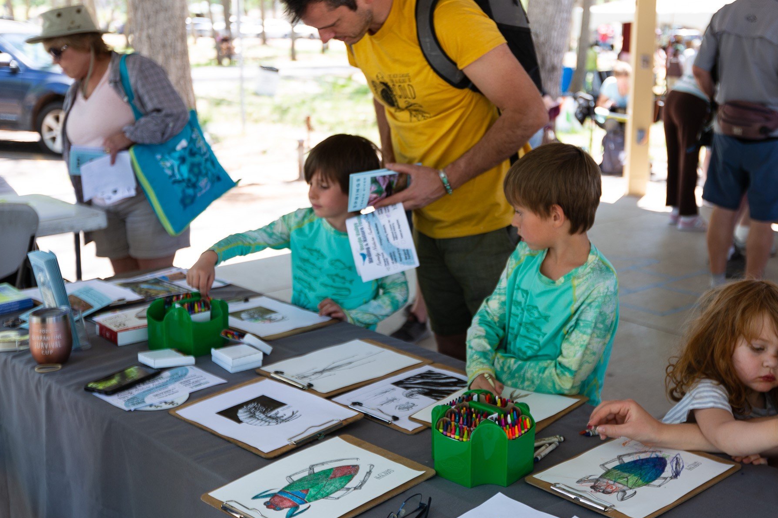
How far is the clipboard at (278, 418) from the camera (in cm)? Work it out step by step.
Edges: (173, 411), (360, 418)
Real size ~ 37.2 cm
Apparent size = sqrt((360 - 173)**2 + (418 - 411)**2) = 187 px
Focal length ~ 830 px
Depth = focal length * real size / apparent size = 830 * 37.2 / 187 = 165.1 cm
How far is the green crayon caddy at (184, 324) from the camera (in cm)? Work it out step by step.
Edges: (147, 324), (228, 324)
Real size ~ 20.8 cm
Apparent size = 228 - 147 = 81 px
Depth = focal length * real size / apparent size = 830 * 20.8 / 81 = 213.1 cm
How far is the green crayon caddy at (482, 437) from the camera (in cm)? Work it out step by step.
Edges: (431, 437), (535, 437)
Real size ~ 18.1 cm
Apparent size = 535 - 431 = 104 px
Depth = focal length * real size / apparent size = 830 * 18.1 / 104 = 144.5 cm
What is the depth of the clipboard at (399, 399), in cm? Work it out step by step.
Edges: (333, 399), (465, 376)
Real size ~ 28.1 cm
Apparent size = sqrt((465 - 333)**2 + (399 - 376)**2) = 134 px
Depth = focal length * real size / apparent size = 830 * 28.1 / 134 = 174.1 cm
